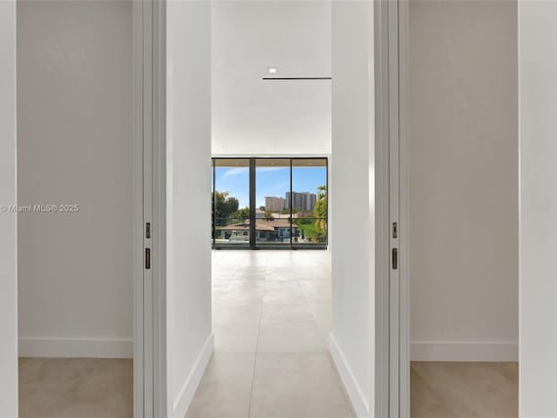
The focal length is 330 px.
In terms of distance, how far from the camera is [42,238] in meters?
2.35

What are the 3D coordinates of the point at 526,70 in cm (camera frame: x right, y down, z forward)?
(30, -17, 42)

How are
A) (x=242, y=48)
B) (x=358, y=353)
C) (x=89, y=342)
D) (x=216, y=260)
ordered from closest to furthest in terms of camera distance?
1. (x=358, y=353)
2. (x=89, y=342)
3. (x=242, y=48)
4. (x=216, y=260)

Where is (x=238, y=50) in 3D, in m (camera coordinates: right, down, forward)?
(-0.40, -1.55, 3.25)

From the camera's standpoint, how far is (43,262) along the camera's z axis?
7.68ft

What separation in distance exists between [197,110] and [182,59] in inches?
14.6

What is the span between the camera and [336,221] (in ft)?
7.83

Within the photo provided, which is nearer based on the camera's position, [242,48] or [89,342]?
[89,342]

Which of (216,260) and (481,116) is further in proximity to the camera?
(216,260)

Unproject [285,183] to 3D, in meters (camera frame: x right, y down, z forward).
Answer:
(0.19, -0.74, 9.65)

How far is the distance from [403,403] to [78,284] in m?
2.19

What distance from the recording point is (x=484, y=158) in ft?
7.91

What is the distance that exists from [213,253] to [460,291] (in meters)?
6.99

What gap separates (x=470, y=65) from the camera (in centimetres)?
241

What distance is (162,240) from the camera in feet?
4.41

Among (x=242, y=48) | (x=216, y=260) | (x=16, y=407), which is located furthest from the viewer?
(x=216, y=260)

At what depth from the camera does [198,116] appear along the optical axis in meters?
2.04

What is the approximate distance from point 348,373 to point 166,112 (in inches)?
63.8

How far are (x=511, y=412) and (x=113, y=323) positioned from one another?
8.00ft

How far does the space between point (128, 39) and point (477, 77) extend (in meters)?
2.50

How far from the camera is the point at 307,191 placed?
9.77 m

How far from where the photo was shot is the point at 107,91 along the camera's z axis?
2.37 metres
